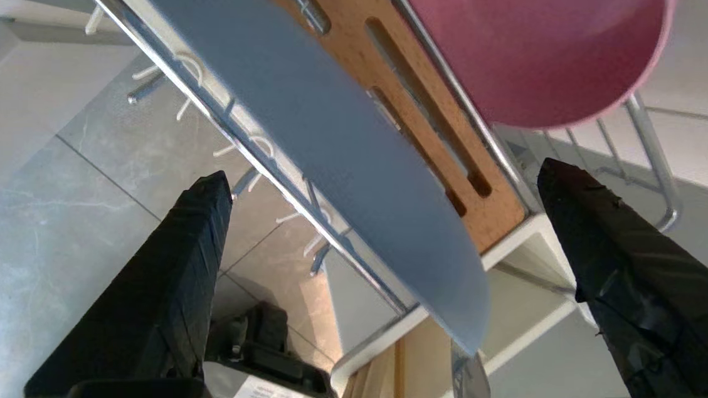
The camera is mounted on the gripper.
- the slotted wooden strip at pixel (391, 73) vs the spot at (251, 225) farther: the spot at (251, 225)
- the spot at (251, 225) to the bowl at pixel (535, 36) straight line: 25.9 inches
- greater camera distance (the bowl at pixel (535, 36), the spot at (104, 202)): the spot at (104, 202)
